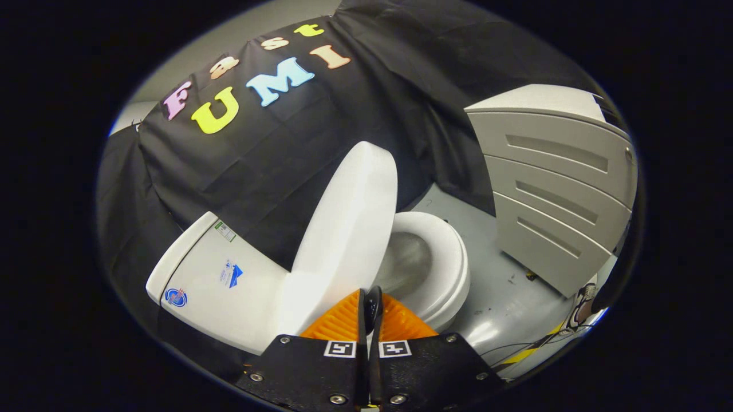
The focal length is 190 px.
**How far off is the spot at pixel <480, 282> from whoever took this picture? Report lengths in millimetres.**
Around 495 mm

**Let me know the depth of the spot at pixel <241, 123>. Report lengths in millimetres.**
Around 720 mm

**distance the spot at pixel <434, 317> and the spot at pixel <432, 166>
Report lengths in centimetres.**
Around 106.2 cm

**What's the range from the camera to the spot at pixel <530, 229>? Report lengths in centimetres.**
Around 32.9 cm

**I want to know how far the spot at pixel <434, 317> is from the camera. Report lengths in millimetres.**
Around 214 mm

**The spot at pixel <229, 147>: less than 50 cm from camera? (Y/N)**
N

